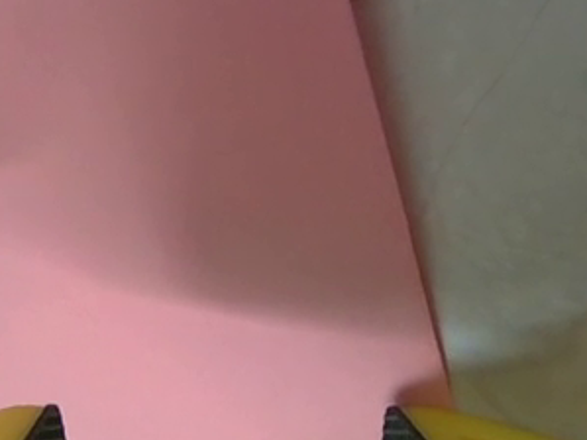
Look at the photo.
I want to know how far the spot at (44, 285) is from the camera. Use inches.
4.8 in

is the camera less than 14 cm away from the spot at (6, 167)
yes

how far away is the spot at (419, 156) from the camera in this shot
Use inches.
2.9 in

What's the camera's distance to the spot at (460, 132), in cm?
7.0 cm

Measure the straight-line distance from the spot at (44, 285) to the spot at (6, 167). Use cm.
2.2 cm

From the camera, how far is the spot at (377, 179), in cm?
7.6 cm

